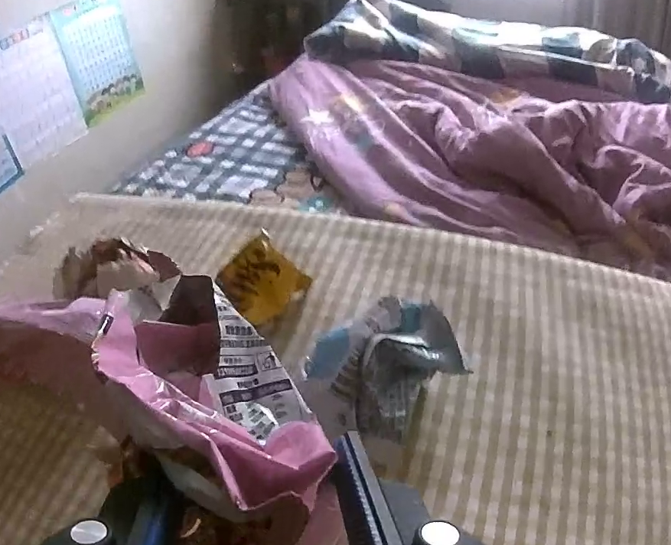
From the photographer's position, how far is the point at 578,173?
87.9 centimetres

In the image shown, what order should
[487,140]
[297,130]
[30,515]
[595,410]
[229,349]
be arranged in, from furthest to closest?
[297,130] > [487,140] > [595,410] > [30,515] > [229,349]

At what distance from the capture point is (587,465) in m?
0.20

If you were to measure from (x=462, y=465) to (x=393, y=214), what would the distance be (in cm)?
70.8

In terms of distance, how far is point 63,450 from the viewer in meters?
0.21

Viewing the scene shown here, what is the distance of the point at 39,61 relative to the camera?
145.0 cm

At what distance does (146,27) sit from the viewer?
194.6cm

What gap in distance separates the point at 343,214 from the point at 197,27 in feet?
6.48

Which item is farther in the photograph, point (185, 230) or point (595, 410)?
point (185, 230)

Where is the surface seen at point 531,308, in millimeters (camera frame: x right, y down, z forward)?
(122, 19, 274)

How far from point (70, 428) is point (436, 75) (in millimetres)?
1413

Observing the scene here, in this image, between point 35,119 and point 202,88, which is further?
point 202,88

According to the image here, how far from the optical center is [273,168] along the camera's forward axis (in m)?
1.12

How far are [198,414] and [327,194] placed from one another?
0.95m

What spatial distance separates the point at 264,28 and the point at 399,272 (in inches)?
111.82

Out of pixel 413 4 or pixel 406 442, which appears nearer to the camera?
pixel 406 442

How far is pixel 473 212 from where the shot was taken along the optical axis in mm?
823

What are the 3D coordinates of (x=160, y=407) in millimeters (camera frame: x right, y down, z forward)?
(-35, 27, 88)

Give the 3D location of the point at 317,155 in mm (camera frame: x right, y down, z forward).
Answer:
(-38, -280, 1106)

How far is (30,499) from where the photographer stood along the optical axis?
0.19 metres

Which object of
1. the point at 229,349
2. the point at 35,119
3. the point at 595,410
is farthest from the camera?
the point at 35,119

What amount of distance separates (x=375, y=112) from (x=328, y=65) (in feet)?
1.39

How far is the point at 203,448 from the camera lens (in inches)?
3.31
